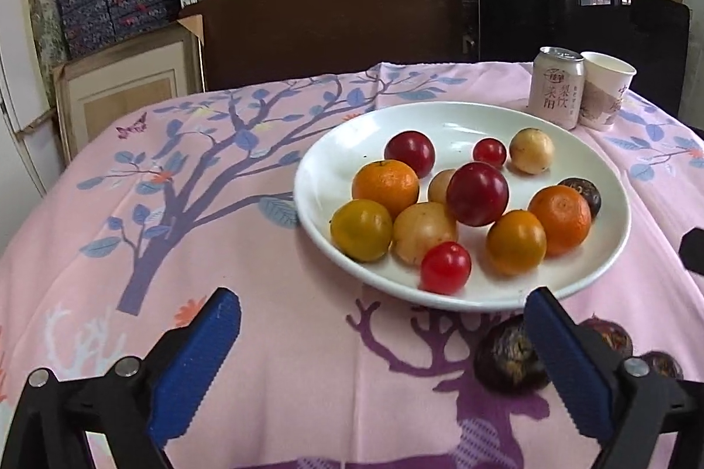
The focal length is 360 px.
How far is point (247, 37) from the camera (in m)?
0.98
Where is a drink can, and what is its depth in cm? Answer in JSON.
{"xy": [557, 83], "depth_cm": 35.3}
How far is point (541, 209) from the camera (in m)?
0.21
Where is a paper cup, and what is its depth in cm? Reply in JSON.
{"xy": [609, 76], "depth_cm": 33.6}
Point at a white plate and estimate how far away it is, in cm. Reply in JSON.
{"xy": [453, 126], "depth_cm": 36.0}
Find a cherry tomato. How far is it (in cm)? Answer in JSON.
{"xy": [443, 271], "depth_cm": 18.5}
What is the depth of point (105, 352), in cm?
16.9
